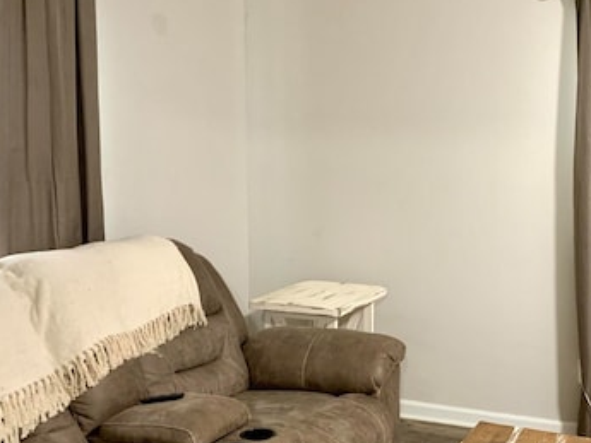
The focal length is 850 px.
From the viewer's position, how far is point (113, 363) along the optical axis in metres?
2.91

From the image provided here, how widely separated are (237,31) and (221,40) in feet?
0.56

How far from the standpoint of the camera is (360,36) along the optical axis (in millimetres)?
4371

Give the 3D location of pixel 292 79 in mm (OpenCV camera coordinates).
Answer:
(-14, -758, 4574)

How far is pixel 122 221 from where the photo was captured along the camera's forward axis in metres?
3.79

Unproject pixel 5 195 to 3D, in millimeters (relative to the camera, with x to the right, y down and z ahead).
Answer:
(-1004, -89, 3068)

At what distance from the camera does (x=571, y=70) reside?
390 cm

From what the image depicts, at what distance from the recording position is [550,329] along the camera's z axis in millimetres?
4039

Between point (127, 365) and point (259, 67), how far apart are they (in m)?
2.17

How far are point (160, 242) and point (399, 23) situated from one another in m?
1.73

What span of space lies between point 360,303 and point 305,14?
1.59 m

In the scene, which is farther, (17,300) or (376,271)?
(376,271)

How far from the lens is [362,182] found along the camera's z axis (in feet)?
14.6

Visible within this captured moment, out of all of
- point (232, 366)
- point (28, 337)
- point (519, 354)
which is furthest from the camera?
point (519, 354)

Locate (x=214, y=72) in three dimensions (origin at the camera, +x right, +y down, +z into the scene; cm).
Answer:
(-41, -76, 443)

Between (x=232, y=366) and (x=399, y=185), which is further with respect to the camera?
(x=399, y=185)

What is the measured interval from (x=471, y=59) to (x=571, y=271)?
3.72ft

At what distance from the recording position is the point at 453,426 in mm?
4263

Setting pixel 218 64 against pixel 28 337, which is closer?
pixel 28 337

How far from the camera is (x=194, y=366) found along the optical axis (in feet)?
10.9

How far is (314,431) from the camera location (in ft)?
9.45

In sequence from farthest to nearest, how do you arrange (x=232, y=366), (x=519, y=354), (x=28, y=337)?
(x=519, y=354)
(x=232, y=366)
(x=28, y=337)

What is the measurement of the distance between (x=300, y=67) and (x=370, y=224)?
0.92m
